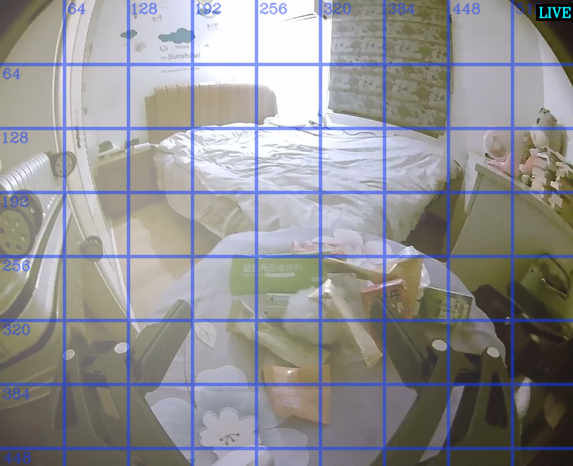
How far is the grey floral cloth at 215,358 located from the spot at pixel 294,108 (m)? 2.79 meters
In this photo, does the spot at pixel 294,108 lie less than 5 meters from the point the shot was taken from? yep
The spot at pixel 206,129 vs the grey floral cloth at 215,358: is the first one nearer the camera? nope
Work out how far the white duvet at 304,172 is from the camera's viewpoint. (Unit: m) 0.99 meters
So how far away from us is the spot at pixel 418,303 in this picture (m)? 0.25 meters
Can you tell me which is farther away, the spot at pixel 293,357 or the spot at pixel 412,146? the spot at pixel 412,146
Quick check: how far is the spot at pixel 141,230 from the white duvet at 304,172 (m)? 1.24 meters
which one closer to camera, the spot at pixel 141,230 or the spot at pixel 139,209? the spot at pixel 141,230
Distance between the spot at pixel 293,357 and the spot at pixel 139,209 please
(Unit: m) 1.97 meters
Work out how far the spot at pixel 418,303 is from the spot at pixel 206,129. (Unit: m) 2.10 meters
